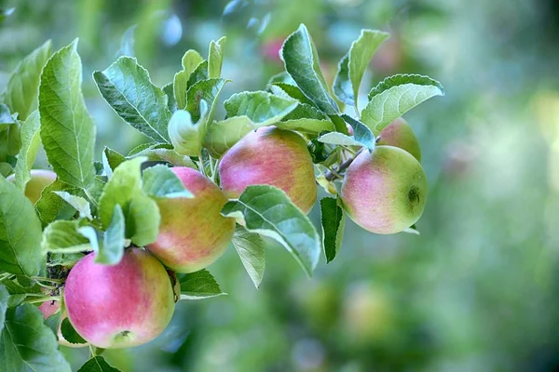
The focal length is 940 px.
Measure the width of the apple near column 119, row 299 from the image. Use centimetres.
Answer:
6.9 cm
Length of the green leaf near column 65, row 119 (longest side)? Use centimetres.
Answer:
8.9 cm
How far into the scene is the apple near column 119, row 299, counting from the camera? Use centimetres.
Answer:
59.6 cm
